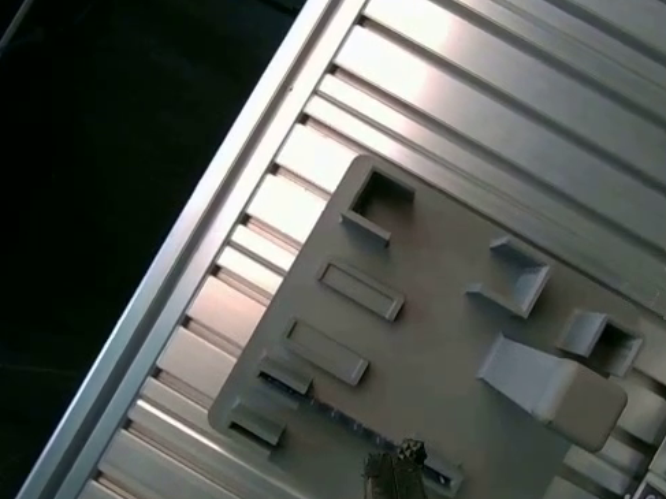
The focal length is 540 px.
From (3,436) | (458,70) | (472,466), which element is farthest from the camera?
(3,436)

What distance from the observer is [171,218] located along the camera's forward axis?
46.71 inches

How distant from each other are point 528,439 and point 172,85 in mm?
1099

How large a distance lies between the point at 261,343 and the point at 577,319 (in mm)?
205

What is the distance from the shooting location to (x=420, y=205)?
35.9 cm

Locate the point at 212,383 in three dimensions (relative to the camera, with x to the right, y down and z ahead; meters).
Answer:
(-0.080, 0.090, 0.364)

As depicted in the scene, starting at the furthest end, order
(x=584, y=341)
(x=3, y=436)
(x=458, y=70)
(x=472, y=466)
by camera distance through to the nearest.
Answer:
1. (x=3, y=436)
2. (x=458, y=70)
3. (x=472, y=466)
4. (x=584, y=341)

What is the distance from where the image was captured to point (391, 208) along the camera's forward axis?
0.360 metres

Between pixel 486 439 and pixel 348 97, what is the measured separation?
0.247 meters

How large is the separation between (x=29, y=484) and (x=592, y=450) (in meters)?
0.352

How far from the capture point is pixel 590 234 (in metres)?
0.358

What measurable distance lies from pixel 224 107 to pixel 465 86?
35.82 inches

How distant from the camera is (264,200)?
0.371 metres

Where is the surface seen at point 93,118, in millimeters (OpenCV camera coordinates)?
(-524, -288, 1212)

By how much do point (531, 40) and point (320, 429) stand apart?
299mm

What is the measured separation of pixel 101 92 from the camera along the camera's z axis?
1.216 metres

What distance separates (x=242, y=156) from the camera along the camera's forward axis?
0.375m

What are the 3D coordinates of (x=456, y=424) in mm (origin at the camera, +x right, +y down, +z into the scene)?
(80, 114, 348)

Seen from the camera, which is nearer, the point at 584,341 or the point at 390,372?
the point at 584,341

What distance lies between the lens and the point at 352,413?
0.351 meters

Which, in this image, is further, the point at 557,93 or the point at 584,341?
the point at 557,93

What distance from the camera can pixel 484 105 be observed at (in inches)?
14.45
